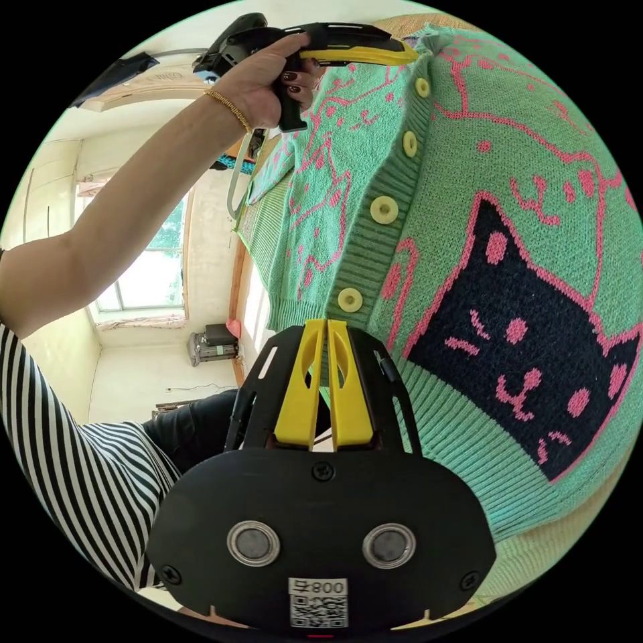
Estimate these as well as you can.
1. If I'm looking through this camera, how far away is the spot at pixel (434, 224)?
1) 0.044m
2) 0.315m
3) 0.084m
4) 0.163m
4) 0.163m
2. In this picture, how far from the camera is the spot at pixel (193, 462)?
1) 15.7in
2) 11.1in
2) 11.1in
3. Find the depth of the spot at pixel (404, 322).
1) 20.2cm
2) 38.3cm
1) 20.2cm
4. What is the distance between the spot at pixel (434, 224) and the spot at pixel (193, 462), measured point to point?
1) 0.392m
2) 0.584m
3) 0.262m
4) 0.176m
2) 0.584m
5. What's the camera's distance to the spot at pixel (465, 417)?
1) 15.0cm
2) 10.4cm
1) 15.0cm
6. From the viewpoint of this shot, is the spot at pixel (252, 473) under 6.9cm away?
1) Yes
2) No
1) Yes
